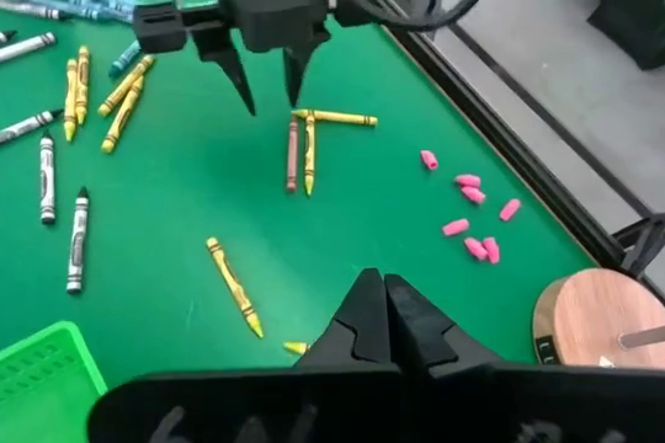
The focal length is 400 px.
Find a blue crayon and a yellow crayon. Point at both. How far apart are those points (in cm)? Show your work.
Blue crayon: at (123, 62), depth ≈ 42.1 cm
Yellow crayon: at (238, 293), depth ≈ 33.6 cm
Gap across the image ≈ 27.1 cm
Depth gap = 42.1 - 33.6 = 8.5 cm
Distance = √(gap across the image² + depth gap²) = √(27.1² + 8.5²) = 28.4 cm
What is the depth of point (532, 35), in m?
2.117
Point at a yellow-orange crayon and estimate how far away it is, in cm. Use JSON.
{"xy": [367, 121], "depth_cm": 45.6}
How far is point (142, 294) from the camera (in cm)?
32.5
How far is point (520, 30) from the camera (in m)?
2.128
